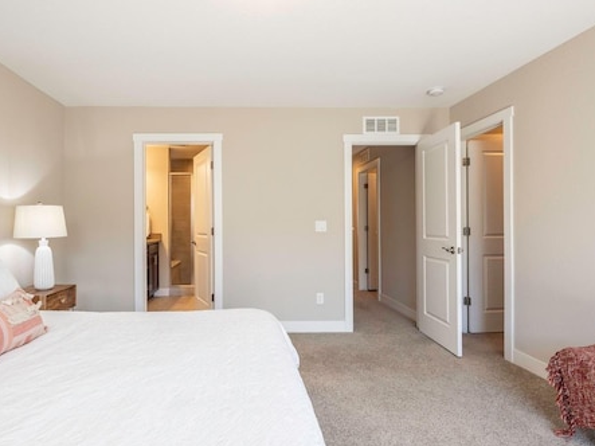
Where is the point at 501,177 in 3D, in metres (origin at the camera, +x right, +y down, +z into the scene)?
(2.09, -0.46, 3.97)

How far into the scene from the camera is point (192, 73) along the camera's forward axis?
2750mm

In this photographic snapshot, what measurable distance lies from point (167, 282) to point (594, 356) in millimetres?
5075

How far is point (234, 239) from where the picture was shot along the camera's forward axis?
11.8 ft

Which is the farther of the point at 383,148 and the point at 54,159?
the point at 383,148

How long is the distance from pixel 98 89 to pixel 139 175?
87 cm

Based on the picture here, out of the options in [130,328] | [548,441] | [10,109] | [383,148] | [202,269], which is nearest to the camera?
[130,328]

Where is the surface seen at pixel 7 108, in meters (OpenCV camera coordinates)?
(-2.28, -0.90, 2.42)

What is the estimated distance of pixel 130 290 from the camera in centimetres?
339

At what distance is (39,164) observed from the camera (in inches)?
111

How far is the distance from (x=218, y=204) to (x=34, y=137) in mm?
1770

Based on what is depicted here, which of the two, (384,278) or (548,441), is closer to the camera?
(548,441)

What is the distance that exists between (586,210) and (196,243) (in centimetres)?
384

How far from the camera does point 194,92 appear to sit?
10.3 feet

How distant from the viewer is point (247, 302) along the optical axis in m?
3.59

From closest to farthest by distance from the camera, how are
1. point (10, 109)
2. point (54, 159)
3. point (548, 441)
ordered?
point (548, 441) < point (10, 109) < point (54, 159)

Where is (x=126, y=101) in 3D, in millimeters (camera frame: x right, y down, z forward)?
(-1729, -1217, 3277)

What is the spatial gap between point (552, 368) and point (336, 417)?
3.94 ft

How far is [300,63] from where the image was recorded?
2.73 metres

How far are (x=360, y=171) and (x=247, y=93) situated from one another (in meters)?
3.18

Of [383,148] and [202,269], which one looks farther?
[383,148]

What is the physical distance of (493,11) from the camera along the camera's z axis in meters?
2.26

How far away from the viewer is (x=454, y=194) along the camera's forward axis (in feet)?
10.6
